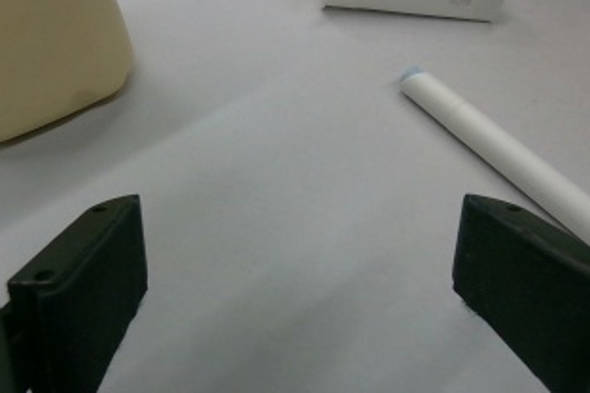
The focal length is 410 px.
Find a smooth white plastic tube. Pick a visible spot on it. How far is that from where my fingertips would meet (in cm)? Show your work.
Where the fingertips would meet: at (302, 216), depth ≈ 11.4 cm
Smooth white plastic tube: at (585, 216), depth ≈ 13.6 cm
Forward = object depth − fingertip depth = 13.6 − 11.4 = 2.2 cm
Right of the fingertips ≈ 9.6 cm
Down from the fingertips ≈ 0.2 cm
Straight-line distance = √(forward² + right² + down²) = √(2.2² + 9.6² + 0.2²) = 9.9 cm
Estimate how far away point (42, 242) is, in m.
0.146
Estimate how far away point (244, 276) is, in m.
0.138
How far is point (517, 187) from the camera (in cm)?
15.5
